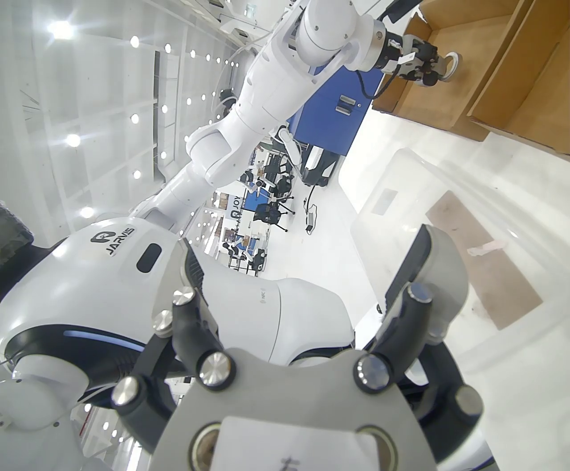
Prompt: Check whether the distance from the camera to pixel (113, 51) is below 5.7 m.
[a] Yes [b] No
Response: a

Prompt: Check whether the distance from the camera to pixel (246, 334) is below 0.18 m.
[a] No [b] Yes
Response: a

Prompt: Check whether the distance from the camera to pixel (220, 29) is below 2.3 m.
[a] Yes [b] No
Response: b

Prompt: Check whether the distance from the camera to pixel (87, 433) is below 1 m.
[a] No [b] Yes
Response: a

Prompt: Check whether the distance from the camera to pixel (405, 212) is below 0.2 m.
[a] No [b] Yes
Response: a

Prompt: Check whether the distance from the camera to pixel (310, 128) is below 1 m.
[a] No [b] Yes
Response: a

